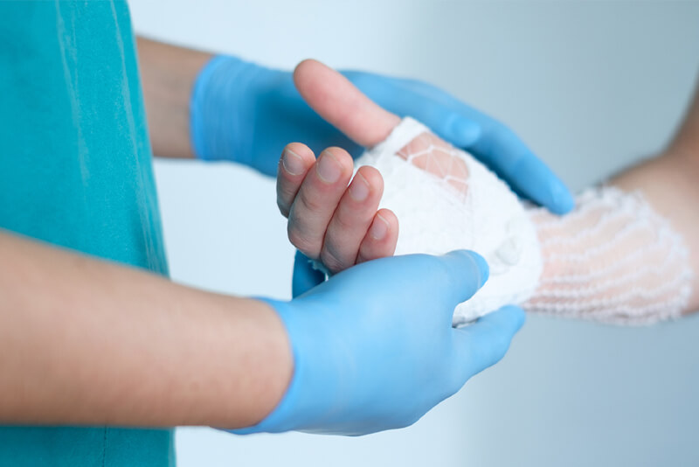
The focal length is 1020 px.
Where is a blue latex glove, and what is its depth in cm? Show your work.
Location: (282, 119)
Edges: (193, 101), (565, 187)
Apparent span = sqrt((565 - 193)**2 + (187 - 101)**2) = 382 px
Physical span ~ 19.7 cm
Distance = focal length * physical span / apparent span = 1020 * 19.7 / 382 = 52.6 cm
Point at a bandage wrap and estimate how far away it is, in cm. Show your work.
Location: (531, 239)
Edges: (356, 165), (688, 296)
Apparent span = sqrt((688 - 356)**2 + (296 - 165)**2) = 357 px
Physical span ~ 17.2 cm
Distance = focal length * physical span / apparent span = 1020 * 17.2 / 357 = 49.1 cm
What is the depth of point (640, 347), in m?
0.749
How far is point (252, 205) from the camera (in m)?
0.729
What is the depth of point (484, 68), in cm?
73.5
